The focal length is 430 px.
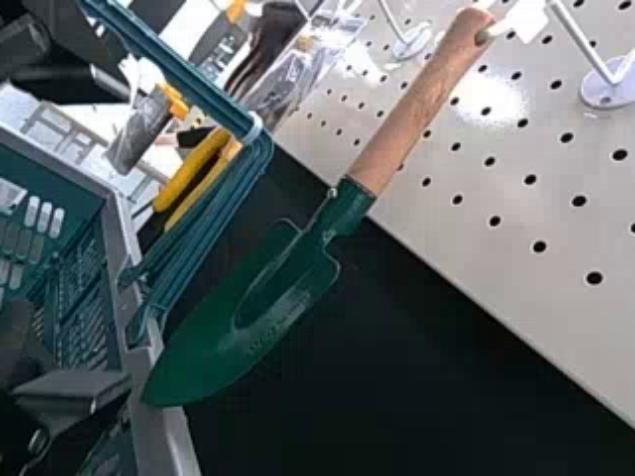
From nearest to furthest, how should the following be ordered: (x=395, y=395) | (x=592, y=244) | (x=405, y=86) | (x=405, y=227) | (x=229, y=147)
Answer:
(x=592, y=244), (x=395, y=395), (x=405, y=227), (x=229, y=147), (x=405, y=86)

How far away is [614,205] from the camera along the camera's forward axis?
0.199 m

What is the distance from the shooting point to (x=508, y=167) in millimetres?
246

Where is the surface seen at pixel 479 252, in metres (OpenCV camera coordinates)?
(0.090, 0.008, 0.237)

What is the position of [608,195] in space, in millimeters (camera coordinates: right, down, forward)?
(140, -21, 203)

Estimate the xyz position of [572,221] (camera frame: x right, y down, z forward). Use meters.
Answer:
(0.126, -0.008, 0.209)

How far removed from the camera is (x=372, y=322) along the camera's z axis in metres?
0.276

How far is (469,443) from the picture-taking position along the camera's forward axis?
0.675 ft

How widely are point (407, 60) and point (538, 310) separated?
23.8cm

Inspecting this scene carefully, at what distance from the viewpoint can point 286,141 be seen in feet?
1.409

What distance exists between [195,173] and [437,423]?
0.234 m

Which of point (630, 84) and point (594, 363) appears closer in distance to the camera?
point (594, 363)

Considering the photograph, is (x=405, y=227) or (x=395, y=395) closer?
(x=395, y=395)

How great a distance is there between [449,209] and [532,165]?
0.172ft

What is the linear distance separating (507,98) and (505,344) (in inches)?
6.08

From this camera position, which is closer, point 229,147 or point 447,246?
point 447,246

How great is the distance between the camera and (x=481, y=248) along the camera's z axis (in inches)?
9.34

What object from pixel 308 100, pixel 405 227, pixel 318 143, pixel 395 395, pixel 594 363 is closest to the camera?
pixel 594 363

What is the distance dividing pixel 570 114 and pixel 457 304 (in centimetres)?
12.4

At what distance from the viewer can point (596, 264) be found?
19.4 centimetres

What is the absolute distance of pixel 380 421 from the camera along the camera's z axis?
0.242m

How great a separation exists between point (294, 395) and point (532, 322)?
16.0cm

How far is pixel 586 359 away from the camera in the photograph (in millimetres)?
181
